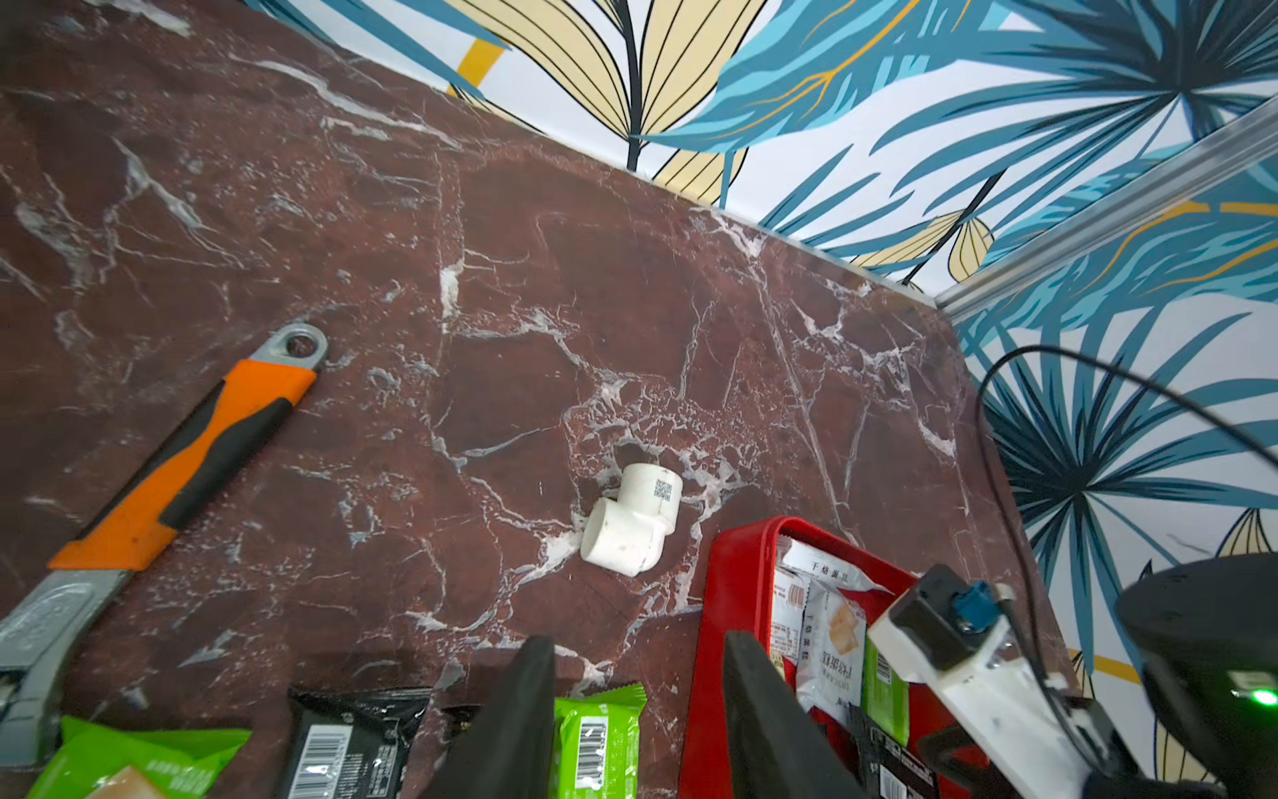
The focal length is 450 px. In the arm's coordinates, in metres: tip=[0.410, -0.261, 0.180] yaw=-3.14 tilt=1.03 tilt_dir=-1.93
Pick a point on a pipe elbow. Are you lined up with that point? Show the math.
Pipe elbow: at (634, 518)
Spot straight below the gripper: (471, 644)
Gap right in the picture ≈ 0.071 m
Gap up in the picture ≈ 0.058 m
Picture right, in the arm's axes = (cos(yaw), sin(yaw)) = (cos(-3.14), sin(-3.14)) = (-1.000, -0.002)
Picture up, in the arm's axes = (-sin(yaw), cos(yaw)) = (0.002, -1.000)
Move = gap right × picture right + gap up × picture up = 0.071 × (-1.000, -0.002) + 0.058 × (0.002, -1.000) = (-0.071, -0.058) m
Goal = tip + move = (0.410, -0.261) + (-0.071, -0.058) = (0.339, -0.319) m
Length of the move = √((-0.071)² + (-0.058)²) = 0.092 m
Lined up (within 0.02 m)? 0.092 ≥ 0.02, so no
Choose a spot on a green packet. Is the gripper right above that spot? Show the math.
Green packet: at (595, 741)
Spot straight below the gripper: (471, 644)
Gap right in the picture ≈ 0.061 m
Gap up in the picture ≈ -0.040 m
Picture right, in the arm's axes = (cos(yaw), sin(yaw)) = (cos(-3.14), sin(-3.14)) = (-1.000, -0.002)
Picture up, in the arm's axes = (-sin(yaw), cos(yaw)) = (0.002, -1.000)
Move = gap right × picture right + gap up × picture up = 0.061 × (-1.000, -0.002) + (-0.040) × (0.002, -1.000) = (-0.061, 0.040) m
Goal = tip + move = (0.410, -0.261) + (-0.061, 0.040) = (0.349, -0.221) m
Length of the move = √((-0.061)² + 0.040²) = 0.073 m
Lined up (within 0.02 m)? 0.073 ≥ 0.02, so no
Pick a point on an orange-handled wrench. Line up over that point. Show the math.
Orange-handled wrench: at (172, 469)
Spot straight below the gripper: (471, 644)
Gap right in the picture ≈ -0.129 m
Gap up in the picture ≈ 0.059 m
Picture right, in the arm's axes = (cos(yaw), sin(yaw)) = (cos(-3.14), sin(-3.14)) = (-1.000, -0.002)
Picture up, in the arm's axes = (-sin(yaw), cos(yaw)) = (0.002, -1.000)
Move = gap right × picture right + gap up × picture up = -0.129 × (-1.000, -0.002) + 0.059 × (0.002, -1.000) = (0.129, -0.059) m
Goal = tip + move = (0.410, -0.261) + (0.129, -0.059) = (0.539, -0.320) m
Length of the move = √(0.129² + (-0.059)²) = 0.142 m
Lined up before moving (within 0.02 m)? 0.142 ≥ 0.02, so no
